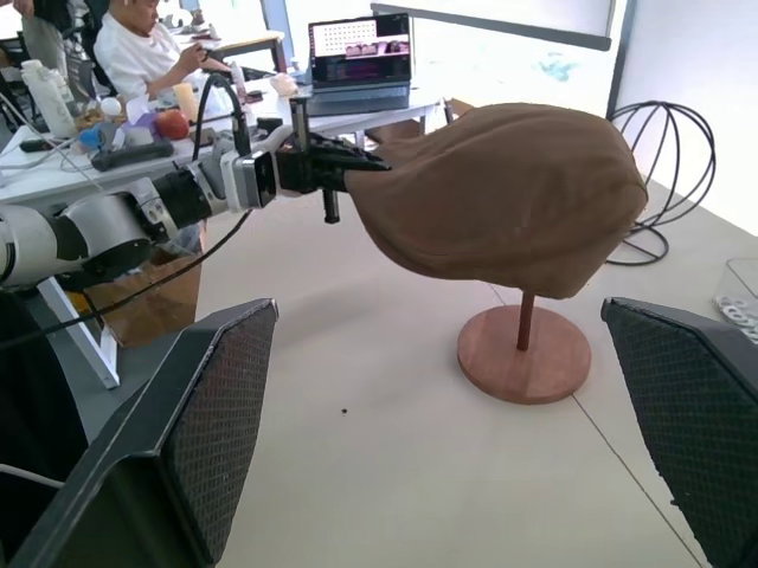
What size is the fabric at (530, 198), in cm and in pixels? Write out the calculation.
Actual size ≈ 20.1 cm
Edges: (385, 172), (636, 217)
Size in the image = sqrt((636 - 385)^2 + (217 - 172)^2) = 255 px
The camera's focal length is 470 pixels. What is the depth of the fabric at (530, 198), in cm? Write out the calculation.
Distance = focal length * actual size / size in the image = 470 * 20.1 / 255 = 37.0 cm
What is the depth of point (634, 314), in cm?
9.3
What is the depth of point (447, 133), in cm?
40.7
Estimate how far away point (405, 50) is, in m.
1.399
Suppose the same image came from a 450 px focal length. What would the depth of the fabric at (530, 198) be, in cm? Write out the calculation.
Distance = focal length * actual size / size in the image = 450 * 20.1 / 255 = 35.5 cm
